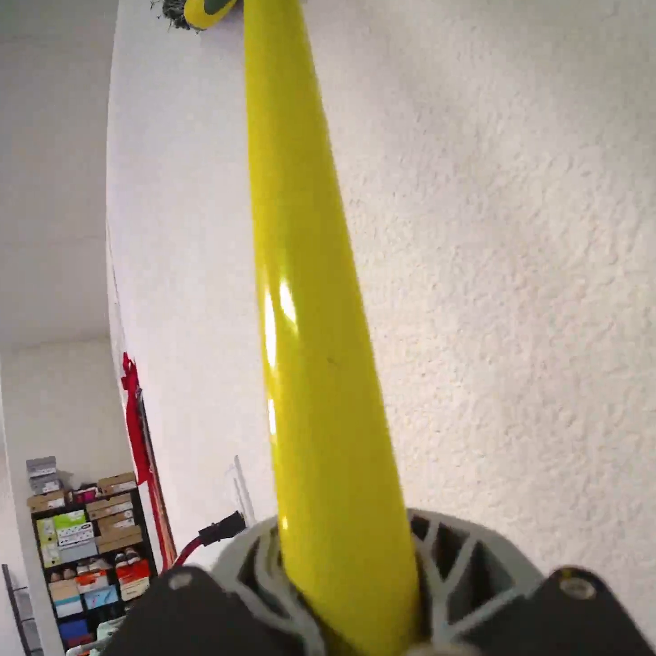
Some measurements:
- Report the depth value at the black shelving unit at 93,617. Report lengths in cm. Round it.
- 249cm
